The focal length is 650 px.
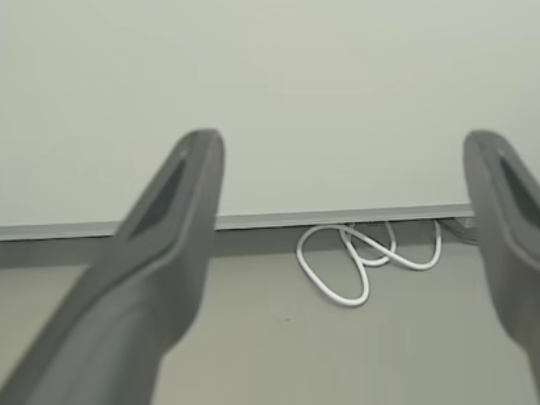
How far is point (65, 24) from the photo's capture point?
68.7cm

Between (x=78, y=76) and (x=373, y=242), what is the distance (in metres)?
0.428

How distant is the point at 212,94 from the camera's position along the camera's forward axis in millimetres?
735

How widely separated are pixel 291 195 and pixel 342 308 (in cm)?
15.2

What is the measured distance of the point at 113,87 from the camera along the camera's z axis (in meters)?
0.730

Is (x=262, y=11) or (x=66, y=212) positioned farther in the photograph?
(x=66, y=212)

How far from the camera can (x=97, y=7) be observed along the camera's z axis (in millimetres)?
675

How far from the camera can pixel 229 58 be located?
70.9 centimetres

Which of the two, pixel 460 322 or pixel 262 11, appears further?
pixel 460 322

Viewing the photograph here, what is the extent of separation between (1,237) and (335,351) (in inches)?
16.95

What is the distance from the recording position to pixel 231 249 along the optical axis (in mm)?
907

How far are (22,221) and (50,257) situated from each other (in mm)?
95

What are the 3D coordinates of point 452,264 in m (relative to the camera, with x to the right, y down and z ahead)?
(0.246, 0.084, 0.858)

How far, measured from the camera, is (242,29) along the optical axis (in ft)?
2.262

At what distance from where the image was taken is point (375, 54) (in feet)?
2.319

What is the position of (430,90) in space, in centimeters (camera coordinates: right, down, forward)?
(19.0, -13.2, 73.4)

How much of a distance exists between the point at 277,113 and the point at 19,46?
0.284 metres

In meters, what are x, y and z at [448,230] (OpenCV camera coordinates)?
(0.257, 0.041, 0.910)

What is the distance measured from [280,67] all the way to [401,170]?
20.8cm

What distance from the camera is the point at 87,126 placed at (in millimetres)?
758
